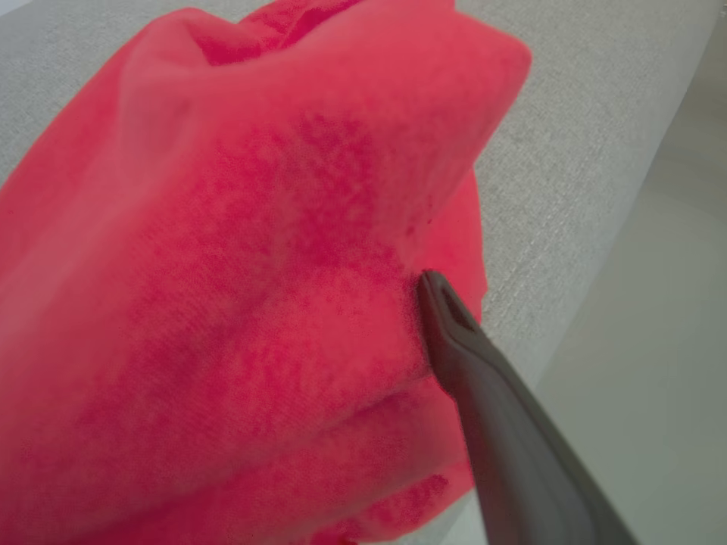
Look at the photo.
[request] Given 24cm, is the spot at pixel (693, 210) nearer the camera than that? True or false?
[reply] False.
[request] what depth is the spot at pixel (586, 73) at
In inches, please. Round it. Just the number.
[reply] 9
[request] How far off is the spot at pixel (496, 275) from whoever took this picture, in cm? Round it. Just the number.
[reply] 18
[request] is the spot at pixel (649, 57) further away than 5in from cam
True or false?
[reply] True.
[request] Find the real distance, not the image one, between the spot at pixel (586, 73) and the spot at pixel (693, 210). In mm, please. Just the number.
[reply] 436
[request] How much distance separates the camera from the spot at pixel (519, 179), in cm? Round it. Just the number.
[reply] 19
